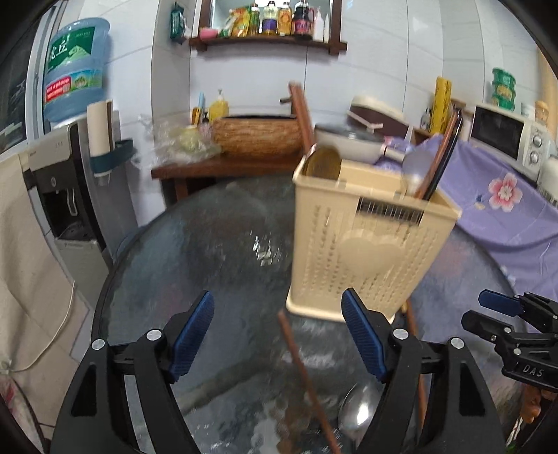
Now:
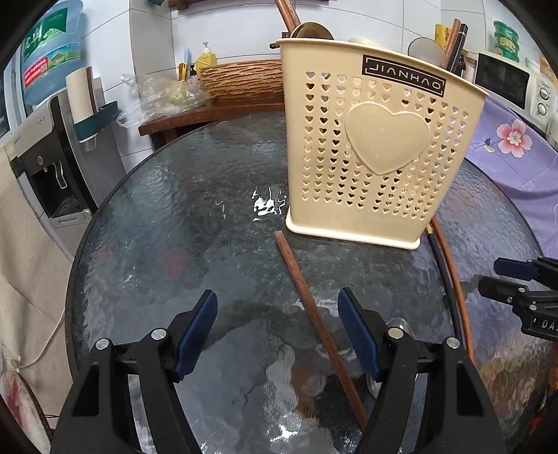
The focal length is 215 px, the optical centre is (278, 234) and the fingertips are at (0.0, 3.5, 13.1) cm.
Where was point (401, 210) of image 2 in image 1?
[378, 298]
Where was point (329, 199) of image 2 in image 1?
[322, 289]
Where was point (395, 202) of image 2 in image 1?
[373, 293]
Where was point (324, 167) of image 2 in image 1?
[320, 269]
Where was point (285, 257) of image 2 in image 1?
[284, 333]
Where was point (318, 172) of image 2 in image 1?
[315, 272]
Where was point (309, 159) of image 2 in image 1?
[310, 264]
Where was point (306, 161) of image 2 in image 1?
[307, 266]
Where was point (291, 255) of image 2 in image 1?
[289, 332]
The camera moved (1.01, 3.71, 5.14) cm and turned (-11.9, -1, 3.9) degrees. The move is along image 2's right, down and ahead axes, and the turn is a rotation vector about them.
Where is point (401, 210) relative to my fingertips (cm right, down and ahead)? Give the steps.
In image 1: (378, 298)
Lens distortion: too large to triangulate
Estimated depth ≈ 15.1 cm
Right of the camera ≈ 9.9 cm
Down from the camera ≈ -2.0 cm
Offset = (right, down, depth) − fingertips = (9.9, -2.0, 15.1) − (0.0, 3.5, 13.1) = (9.9, -5.5, 2.0) cm
Between the fingers? no
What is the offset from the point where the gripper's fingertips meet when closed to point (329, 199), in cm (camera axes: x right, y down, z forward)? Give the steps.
In image 1: (322, 289)
Lens distortion: too large to triangulate
Estimated depth ≈ 16.5 cm
Right of the camera = (x − centre x) × depth / focal length = (329 − 278) × 16.5 / 215 = 3.9 cm
Down from the camera = (y − centre y) × depth / focal length = (199 − 234) × 16.5 / 215 = -2.7 cm
Offset = (right, down, depth) − fingertips = (3.9, -2.7, 16.5) − (0.0, 3.5, 13.1) = (3.9, -6.2, 3.4) cm
Between the fingers? no
